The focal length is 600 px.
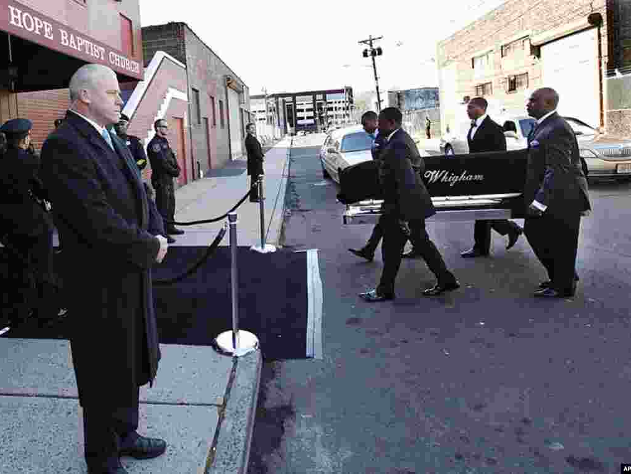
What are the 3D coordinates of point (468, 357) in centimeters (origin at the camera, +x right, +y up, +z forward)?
(119, -94, 466)

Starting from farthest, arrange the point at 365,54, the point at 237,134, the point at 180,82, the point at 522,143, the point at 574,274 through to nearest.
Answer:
the point at 365,54, the point at 237,134, the point at 180,82, the point at 522,143, the point at 574,274

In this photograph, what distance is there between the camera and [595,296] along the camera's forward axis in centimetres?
597

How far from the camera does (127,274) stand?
8.75 ft

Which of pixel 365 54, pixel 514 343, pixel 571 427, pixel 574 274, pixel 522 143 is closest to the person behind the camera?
pixel 571 427

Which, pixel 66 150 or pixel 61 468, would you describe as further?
pixel 61 468

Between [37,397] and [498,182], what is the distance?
5.54m

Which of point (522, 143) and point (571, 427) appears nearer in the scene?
point (571, 427)

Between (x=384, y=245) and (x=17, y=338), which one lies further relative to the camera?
(x=384, y=245)

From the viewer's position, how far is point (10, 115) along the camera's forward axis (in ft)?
31.2

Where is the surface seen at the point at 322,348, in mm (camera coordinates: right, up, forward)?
(61, -922, 4941)

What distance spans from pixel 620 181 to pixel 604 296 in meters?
9.80

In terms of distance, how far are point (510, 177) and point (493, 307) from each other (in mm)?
2119

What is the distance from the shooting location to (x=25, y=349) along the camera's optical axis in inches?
182

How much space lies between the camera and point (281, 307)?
595cm

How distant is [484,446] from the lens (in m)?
3.37

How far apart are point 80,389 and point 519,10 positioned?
30997 millimetres

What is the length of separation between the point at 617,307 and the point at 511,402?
2.34 m

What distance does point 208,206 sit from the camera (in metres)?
13.9

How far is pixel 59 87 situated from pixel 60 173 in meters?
8.70

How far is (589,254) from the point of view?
7674mm

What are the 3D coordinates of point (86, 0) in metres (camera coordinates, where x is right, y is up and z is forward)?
(-4.56, 4.69, 11.92)

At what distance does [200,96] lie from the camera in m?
23.5
